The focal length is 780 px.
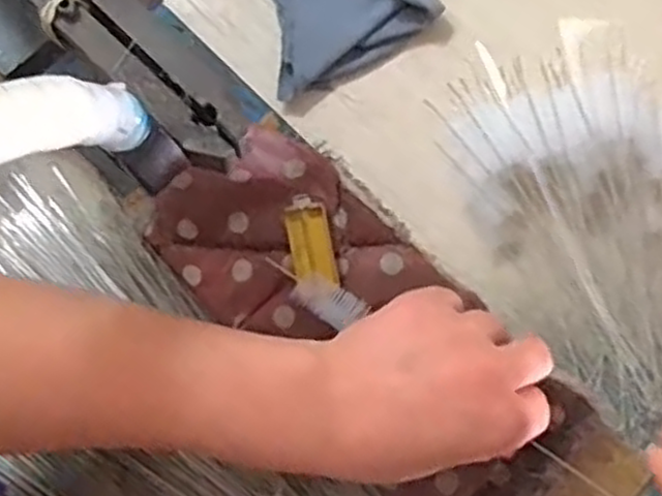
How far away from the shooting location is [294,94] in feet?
1.635

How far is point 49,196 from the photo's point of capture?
483 mm

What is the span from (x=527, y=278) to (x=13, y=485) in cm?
32.2

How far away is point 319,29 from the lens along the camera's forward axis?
1.644 feet

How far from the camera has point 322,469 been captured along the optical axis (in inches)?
12.79

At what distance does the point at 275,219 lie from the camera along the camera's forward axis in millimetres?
430

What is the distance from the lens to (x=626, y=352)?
482 millimetres

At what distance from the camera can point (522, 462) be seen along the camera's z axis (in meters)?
0.410

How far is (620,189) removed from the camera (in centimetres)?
48.6

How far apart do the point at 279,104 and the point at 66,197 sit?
14.9cm

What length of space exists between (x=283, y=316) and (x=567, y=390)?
0.489ft

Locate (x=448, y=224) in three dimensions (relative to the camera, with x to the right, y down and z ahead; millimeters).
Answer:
(73, -16, 501)

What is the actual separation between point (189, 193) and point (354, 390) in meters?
0.161

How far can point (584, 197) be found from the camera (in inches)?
18.86

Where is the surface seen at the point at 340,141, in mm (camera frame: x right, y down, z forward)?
(5, -71, 508)

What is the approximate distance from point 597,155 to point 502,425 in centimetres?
21.0

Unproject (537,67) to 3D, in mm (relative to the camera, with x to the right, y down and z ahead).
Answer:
(124, -110, 478)

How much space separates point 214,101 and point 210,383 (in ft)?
0.389
